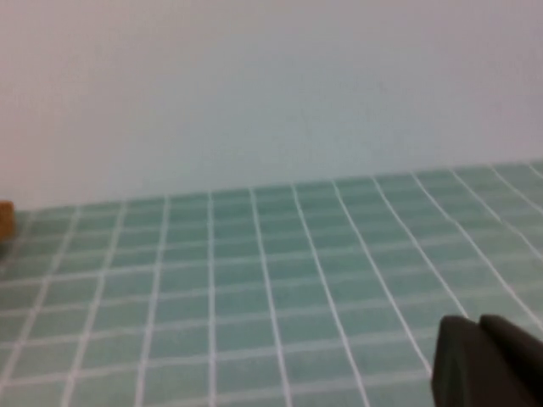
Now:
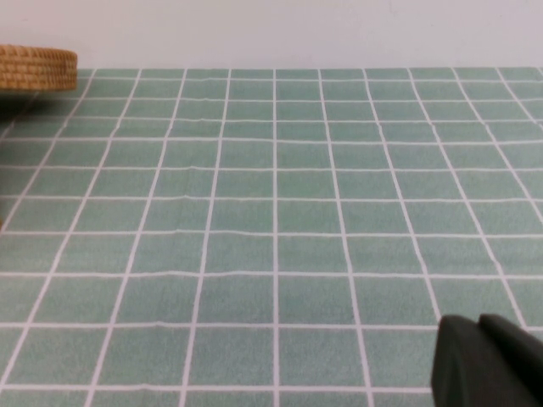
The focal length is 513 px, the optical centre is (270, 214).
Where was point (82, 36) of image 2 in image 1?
[20, 181]
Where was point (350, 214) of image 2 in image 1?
[284, 327]
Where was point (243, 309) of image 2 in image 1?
out of view
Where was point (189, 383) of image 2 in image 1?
out of view
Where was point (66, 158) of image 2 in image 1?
[1, 303]
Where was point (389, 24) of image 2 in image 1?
[308, 144]
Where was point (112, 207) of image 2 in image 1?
[46, 350]
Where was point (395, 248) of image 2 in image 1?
[330, 357]
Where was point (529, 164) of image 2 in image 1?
[449, 260]
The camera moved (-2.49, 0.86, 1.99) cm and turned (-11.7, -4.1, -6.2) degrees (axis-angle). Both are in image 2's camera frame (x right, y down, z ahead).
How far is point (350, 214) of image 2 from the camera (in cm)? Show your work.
Match in image 1: (284, 327)
Lens distortion: small
Without the rotation = (284, 327) rotated by (11.7, 4.1, 6.2) degrees = (314, 224)
Parallax in x = 314 − 350 = -36 px
Pixels from centre = 314 − 270 = 44 px
Depth = (focal length × move right − pixels from centre × move ahead) / parallax = (513 × (-2.49) − 44 × 1.99) / (-36) = (-1277.37 − 87.56) / (-36) = -1364.93 / (-36) = 37.9 cm
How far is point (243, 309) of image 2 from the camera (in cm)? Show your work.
Match in image 1: out of view, so can't triangulate
Depth ≈ 31.2 cm
